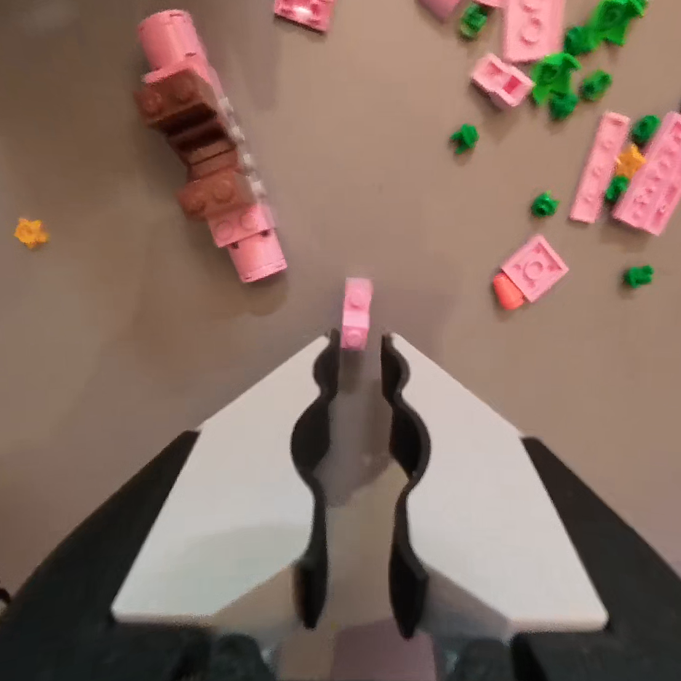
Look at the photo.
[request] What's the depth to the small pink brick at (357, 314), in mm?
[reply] 155 mm
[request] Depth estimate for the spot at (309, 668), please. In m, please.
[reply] 0.218 m
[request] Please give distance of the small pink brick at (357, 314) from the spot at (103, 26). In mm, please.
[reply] 114 mm
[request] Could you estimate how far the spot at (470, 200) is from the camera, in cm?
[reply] 16.7 cm
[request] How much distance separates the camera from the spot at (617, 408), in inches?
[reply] 7.1 in
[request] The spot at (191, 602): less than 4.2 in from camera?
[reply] yes
